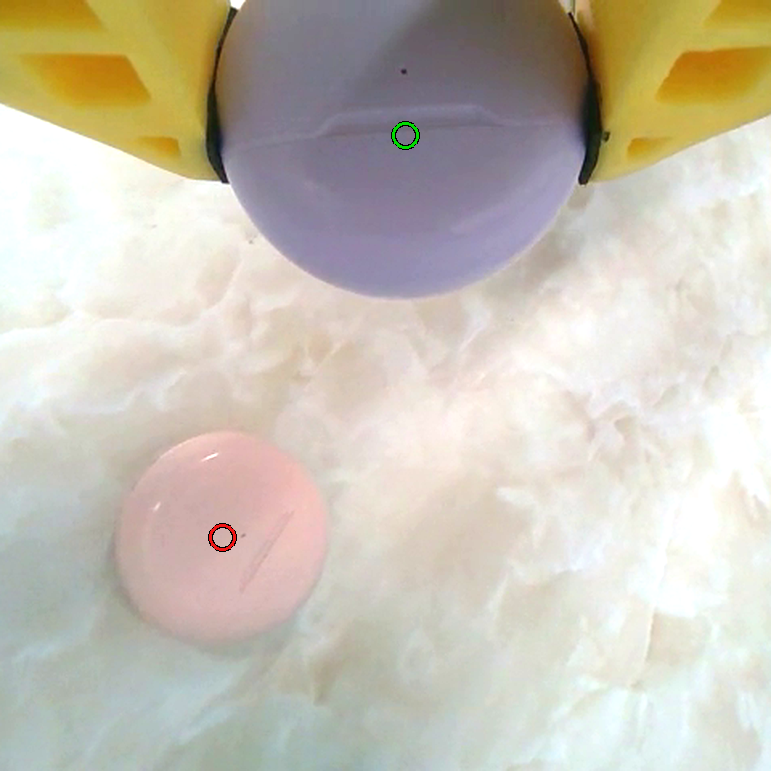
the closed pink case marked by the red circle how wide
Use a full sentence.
In reality, the closed pink case marked by the red circle is 4.7 cm wide.
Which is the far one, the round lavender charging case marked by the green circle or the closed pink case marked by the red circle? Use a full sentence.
Checking the round lavender charging case marked by the green circle against the closed pink case marked by the red circle, the farther from the camera turns out to be the closed pink case.
